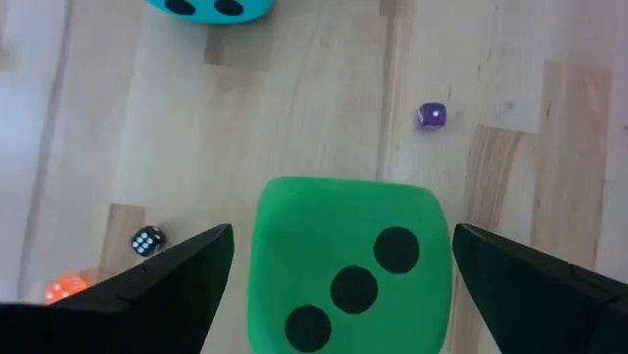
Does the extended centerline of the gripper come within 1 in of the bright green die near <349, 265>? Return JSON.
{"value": true}

